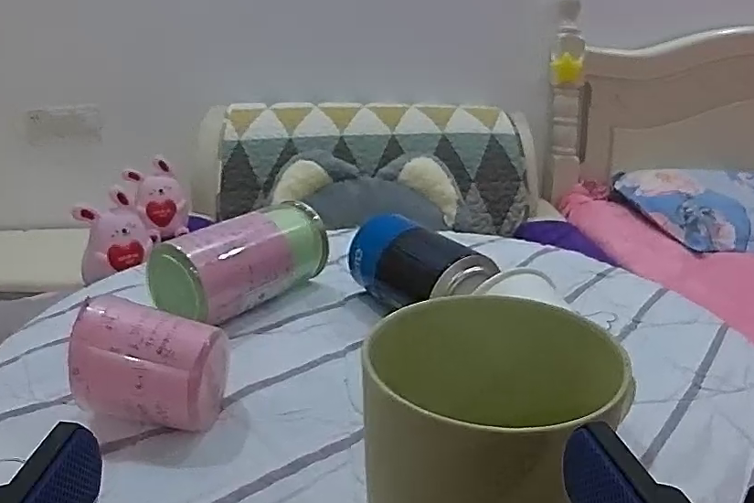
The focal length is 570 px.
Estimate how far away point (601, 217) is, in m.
1.132
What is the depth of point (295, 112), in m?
1.228
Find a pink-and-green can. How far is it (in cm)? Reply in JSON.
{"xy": [241, 258], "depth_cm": 37.8}
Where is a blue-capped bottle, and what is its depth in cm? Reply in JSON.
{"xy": [415, 262], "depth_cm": 36.4}
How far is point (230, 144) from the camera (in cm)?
117.7
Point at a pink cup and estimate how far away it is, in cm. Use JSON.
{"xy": [150, 363], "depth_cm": 25.1}
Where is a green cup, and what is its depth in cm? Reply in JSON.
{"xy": [479, 468], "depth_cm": 12.3}
